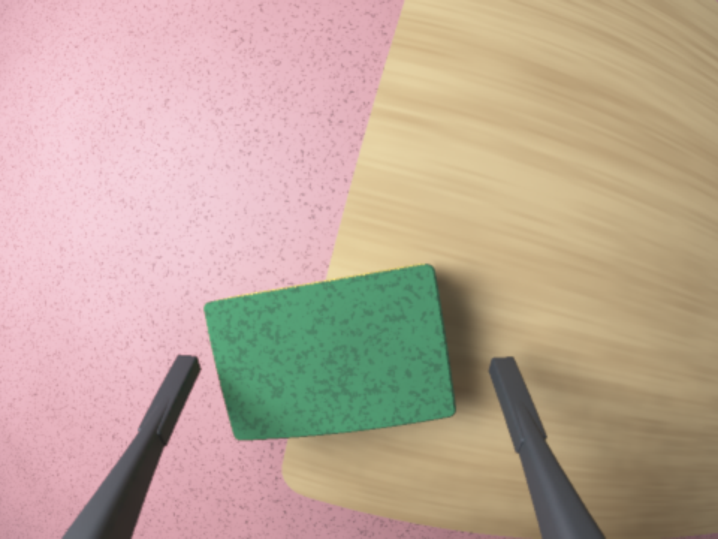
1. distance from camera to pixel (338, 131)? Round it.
About 6 inches.
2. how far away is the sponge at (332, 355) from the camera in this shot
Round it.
About 5 inches.
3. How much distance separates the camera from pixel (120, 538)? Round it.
About 3 inches.
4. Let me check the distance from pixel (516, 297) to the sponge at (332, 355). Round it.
About 3 inches.
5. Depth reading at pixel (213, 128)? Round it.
About 7 inches.
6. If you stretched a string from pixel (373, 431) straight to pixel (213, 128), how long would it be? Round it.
About 6 inches.
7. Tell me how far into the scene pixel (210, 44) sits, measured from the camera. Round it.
About 7 inches.
